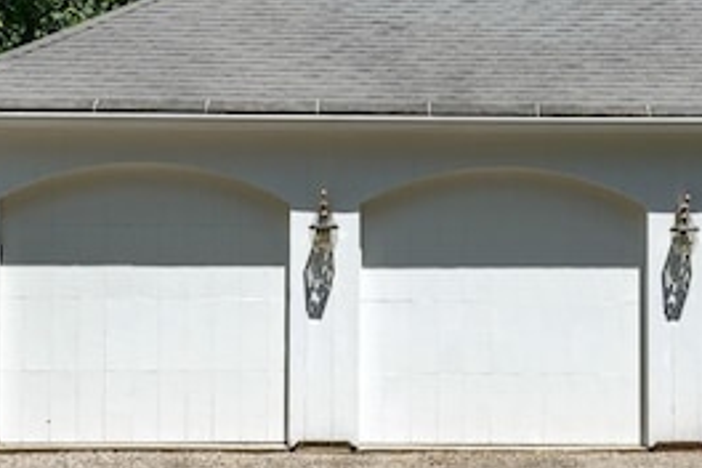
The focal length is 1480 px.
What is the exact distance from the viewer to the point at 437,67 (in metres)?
12.0

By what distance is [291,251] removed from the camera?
11.8 metres

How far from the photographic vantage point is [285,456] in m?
11.6

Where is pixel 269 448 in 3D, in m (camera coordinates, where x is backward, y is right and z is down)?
(-11.84, -0.63, 1.68)

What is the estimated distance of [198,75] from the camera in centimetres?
1186

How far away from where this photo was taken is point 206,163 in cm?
1175

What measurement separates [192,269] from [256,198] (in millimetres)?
758

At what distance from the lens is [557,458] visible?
11.3m

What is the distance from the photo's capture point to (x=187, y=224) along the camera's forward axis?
11931 millimetres

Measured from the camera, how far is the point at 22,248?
1196 centimetres

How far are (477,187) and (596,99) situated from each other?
1.19 metres

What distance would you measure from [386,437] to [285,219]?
1914 mm

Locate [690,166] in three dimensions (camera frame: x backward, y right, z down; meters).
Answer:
(-11.59, 2.69, -0.54)

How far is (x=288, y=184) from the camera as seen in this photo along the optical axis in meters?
11.8

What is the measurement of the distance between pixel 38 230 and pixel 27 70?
1.27m

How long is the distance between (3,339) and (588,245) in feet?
15.3

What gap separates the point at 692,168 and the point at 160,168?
4.21 metres

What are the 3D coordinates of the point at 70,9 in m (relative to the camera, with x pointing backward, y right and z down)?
(-20.24, -3.76, -3.03)
